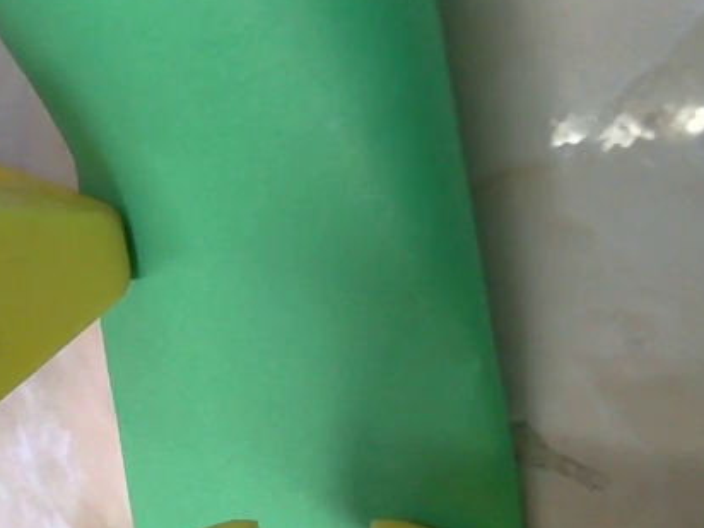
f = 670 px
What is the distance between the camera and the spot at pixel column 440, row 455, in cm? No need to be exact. 8 centimetres.
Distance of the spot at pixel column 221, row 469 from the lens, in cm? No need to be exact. 12 centimetres.
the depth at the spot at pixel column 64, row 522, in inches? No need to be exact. 7 inches.
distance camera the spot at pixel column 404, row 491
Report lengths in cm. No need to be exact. 9 centimetres.
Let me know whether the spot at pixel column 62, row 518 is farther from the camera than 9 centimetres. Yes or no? Yes.
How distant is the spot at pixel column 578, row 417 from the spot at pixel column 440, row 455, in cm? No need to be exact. 2 centimetres.
